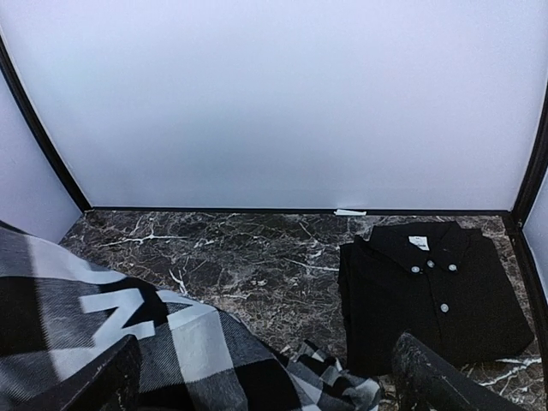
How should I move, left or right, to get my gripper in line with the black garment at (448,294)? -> Right
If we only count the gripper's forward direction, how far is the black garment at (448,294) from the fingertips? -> 7.6 in
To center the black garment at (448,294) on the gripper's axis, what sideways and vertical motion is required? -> 9.8 in to the right, 6.7 in down
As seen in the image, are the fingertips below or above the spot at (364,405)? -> Above
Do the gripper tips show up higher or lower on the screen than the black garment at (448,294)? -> Lower
